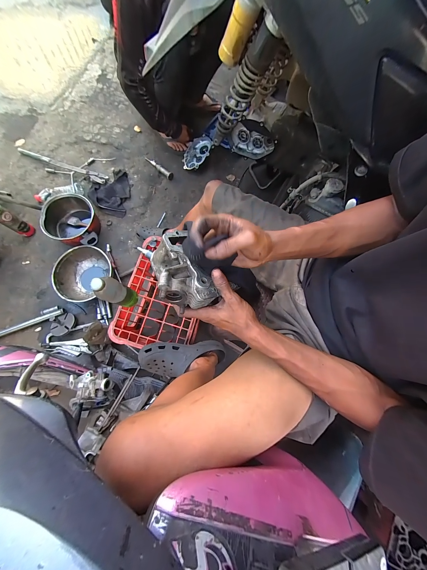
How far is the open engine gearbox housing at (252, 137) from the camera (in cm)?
75.4
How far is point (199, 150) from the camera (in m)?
1.09
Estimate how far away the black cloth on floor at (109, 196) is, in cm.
109.2
